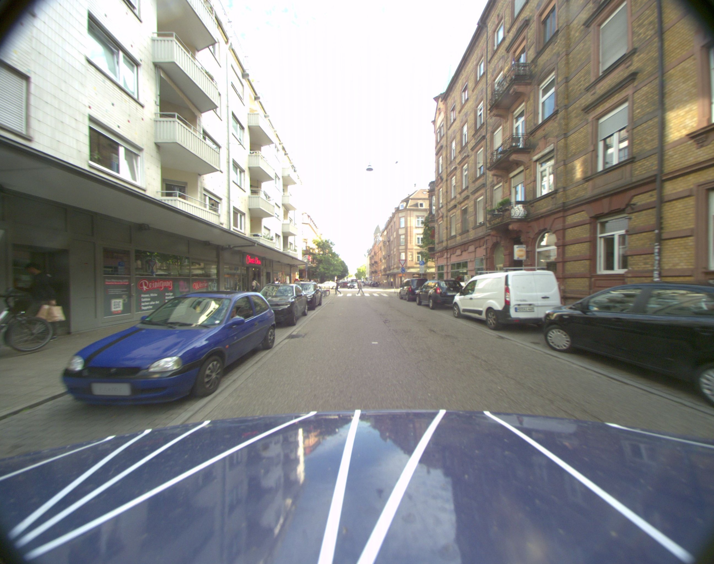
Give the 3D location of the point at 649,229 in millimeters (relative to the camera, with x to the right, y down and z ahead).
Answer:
(8817, -1686, 7606)

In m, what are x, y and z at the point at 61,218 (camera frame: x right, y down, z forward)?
(-7.52, -1.68, 6.36)

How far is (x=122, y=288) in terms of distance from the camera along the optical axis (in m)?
8.02

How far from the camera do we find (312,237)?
6818cm

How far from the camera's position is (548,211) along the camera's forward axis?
11.3m

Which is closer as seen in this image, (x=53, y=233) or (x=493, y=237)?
(x=53, y=233)

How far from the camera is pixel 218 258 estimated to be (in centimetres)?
1359

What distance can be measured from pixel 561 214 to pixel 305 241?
5477 cm

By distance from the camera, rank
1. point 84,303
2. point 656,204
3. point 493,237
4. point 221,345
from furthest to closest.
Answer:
1. point 493,237
2. point 656,204
3. point 84,303
4. point 221,345

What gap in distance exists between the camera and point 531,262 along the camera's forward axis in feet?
41.1

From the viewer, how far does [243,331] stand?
459 cm

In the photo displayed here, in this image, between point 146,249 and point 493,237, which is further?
point 493,237

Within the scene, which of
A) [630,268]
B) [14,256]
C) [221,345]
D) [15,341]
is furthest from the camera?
[630,268]

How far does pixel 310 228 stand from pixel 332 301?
46.4m

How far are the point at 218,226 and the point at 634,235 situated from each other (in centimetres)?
1523

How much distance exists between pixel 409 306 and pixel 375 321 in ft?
24.3

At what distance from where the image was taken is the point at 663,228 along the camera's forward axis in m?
7.26

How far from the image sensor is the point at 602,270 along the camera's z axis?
9.46 meters

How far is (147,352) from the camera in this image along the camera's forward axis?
331 cm

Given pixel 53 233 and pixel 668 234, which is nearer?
pixel 53 233

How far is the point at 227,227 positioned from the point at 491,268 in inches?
636

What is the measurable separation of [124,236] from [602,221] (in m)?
16.6

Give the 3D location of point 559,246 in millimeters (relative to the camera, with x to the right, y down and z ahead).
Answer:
(8612, -1643, 10724)
